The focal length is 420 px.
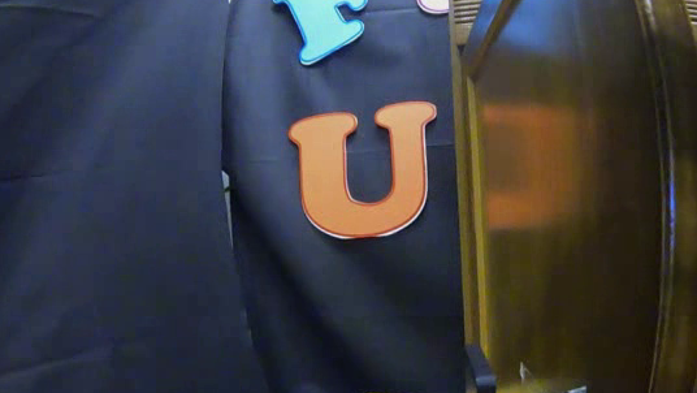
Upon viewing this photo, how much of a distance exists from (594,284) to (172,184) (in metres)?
0.76

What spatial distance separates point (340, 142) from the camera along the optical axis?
2.657ft

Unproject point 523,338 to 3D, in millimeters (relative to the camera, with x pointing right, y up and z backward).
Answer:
(101, -95, -214)

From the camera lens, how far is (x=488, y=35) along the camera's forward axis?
24.7 centimetres

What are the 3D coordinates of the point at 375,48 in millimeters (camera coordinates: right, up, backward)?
(35, 339, -797)

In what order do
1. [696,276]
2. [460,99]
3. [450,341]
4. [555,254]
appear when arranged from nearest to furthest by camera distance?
[696,276] → [555,254] → [460,99] → [450,341]

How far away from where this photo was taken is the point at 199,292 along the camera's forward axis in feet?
2.47

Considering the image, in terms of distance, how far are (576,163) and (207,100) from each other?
0.81m

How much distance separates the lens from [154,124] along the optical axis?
719 mm

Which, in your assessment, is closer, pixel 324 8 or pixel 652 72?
pixel 652 72

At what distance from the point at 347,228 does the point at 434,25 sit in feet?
1.59

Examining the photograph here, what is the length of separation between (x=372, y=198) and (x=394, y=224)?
72 mm

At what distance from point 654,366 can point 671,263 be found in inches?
1.31

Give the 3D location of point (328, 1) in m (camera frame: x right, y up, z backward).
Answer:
(-0.076, 0.493, -0.844)

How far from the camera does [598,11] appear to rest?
108mm

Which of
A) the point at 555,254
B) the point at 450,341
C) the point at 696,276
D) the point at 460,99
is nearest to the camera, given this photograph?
the point at 696,276

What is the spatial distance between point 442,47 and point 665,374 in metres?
0.78

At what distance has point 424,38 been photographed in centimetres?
76.1

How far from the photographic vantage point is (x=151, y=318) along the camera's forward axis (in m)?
0.66

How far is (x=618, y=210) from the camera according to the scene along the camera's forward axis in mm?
107

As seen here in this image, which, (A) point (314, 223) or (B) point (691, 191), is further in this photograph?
(A) point (314, 223)

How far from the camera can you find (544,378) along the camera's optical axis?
0.17 meters

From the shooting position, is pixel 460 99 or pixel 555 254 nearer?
pixel 555 254
